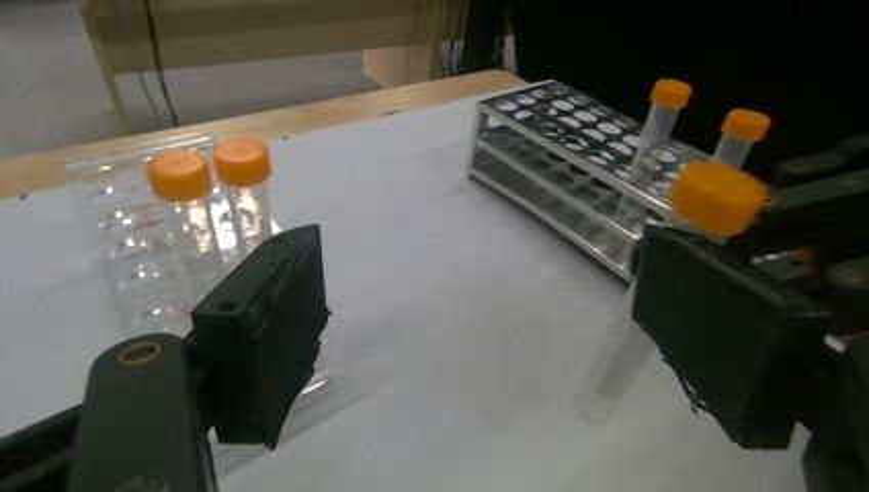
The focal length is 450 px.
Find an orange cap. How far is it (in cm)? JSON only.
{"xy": [240, 154], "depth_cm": 17.4}
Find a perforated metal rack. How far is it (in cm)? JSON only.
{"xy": [556, 142], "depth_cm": 32.2}
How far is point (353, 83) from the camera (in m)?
2.21
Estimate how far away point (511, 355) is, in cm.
26.5
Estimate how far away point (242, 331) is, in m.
0.07
